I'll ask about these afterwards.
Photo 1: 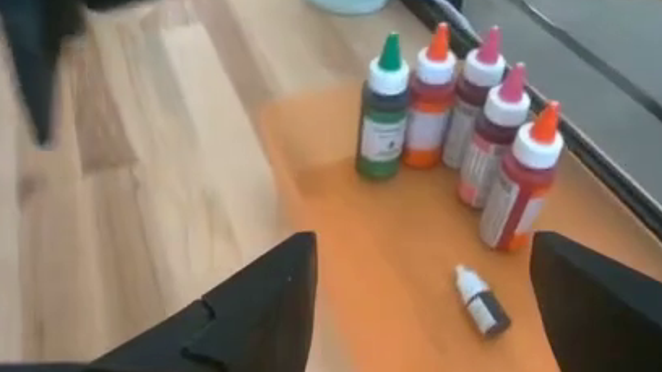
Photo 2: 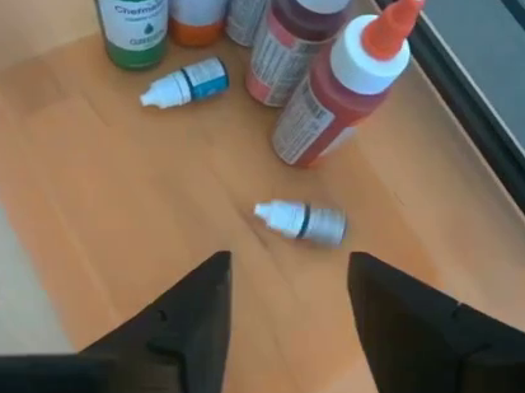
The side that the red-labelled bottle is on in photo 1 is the right.
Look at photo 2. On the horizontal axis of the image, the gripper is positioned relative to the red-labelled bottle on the left.
